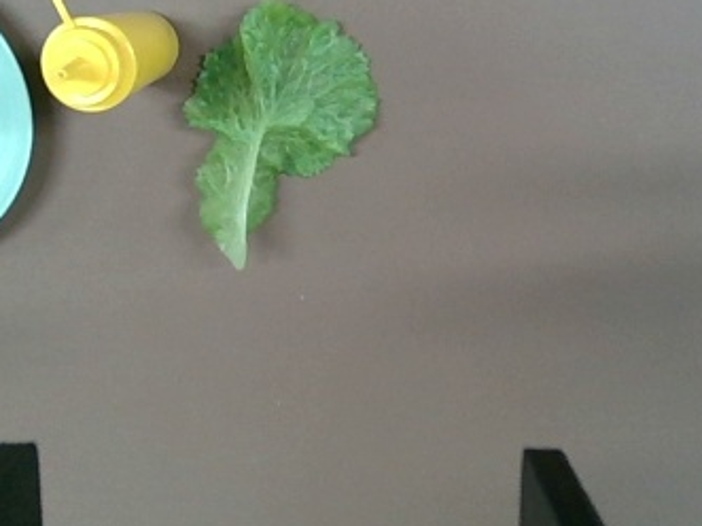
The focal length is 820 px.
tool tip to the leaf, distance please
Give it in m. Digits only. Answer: 0.389
